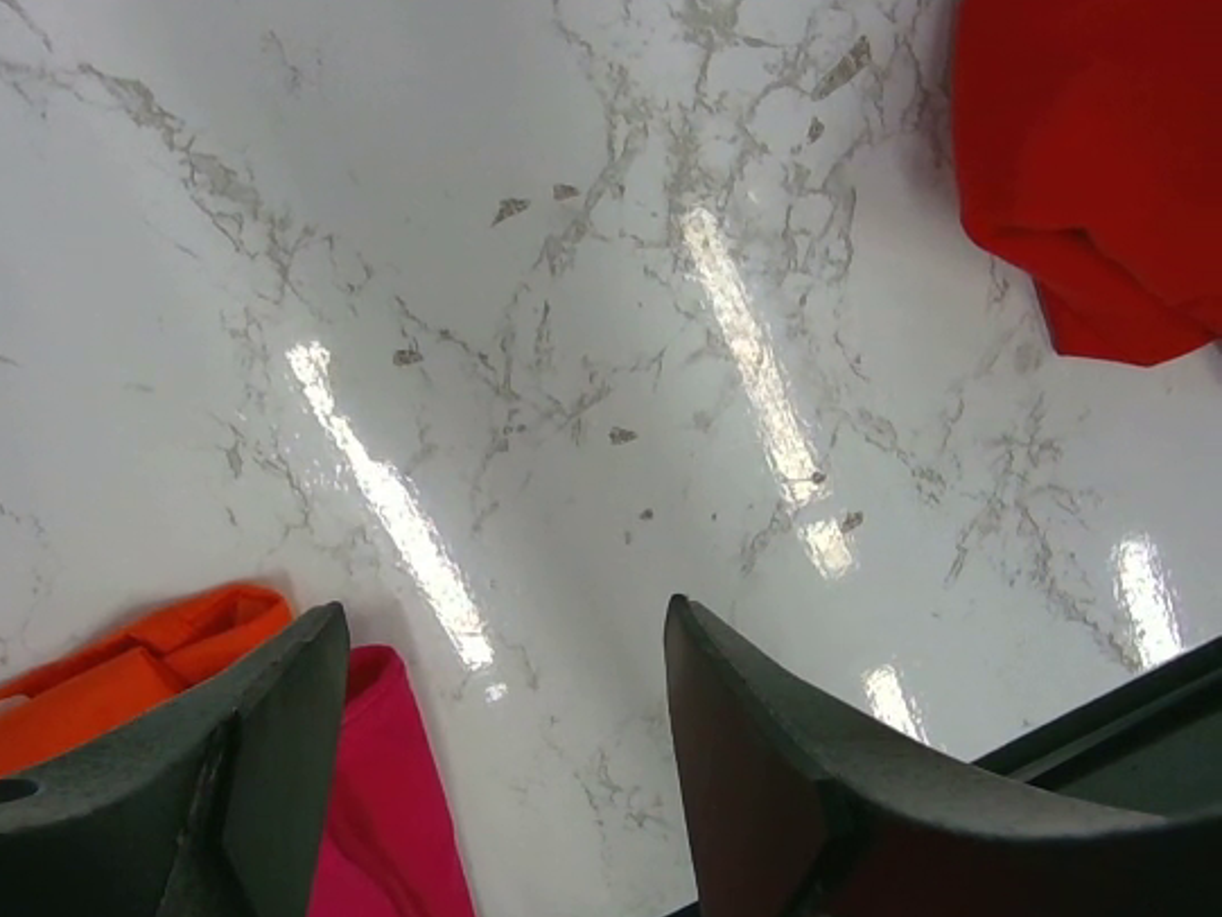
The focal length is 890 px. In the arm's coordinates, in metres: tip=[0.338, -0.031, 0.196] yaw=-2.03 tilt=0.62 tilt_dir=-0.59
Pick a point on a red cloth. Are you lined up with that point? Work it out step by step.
Red cloth: pixel (1089, 68)
Spot straight below the gripper: (463, 433)
Gap right in the image ~ 0.190 m
Gap up in the image ~ 0.116 m
Image right, in the arm's axes = (cos(yaw), sin(yaw)) = (cos(-2.03), sin(-2.03)) = (-0.443, -0.896)
Image up, in the arm's axes = (-sin(yaw), cos(yaw)) = (0.896, -0.443)
Move = gap right * image right + gap up * image up = 0.190 * (-0.443, -0.896) + 0.116 * (0.896, -0.443) = (0.020, -0.222) m
Goal = tip + move = (0.338, -0.031) + (0.020, -0.222) = (0.358, -0.253) m
Length of the move = sqrt(0.020**2 + (-0.222)**2) = 0.223 m
Lined up (within 0.02 m)? 0.223 >= 0.02, so no
